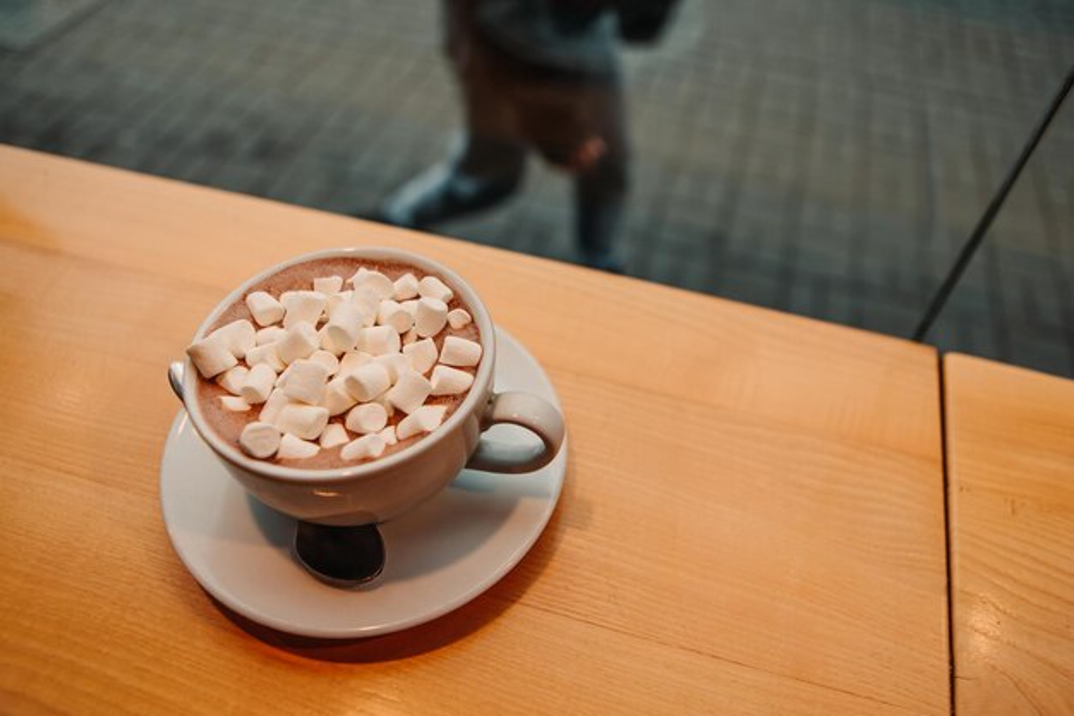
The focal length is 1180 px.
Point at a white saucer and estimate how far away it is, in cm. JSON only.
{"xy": [414, 540], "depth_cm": 44.9}
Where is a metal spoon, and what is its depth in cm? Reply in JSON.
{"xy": [340, 553], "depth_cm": 43.6}
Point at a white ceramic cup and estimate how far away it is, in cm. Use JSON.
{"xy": [405, 464], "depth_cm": 40.2}
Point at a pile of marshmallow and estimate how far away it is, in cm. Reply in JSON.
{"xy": [338, 364], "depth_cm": 42.8}
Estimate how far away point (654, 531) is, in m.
0.475
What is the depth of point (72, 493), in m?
0.477
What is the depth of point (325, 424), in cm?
41.2
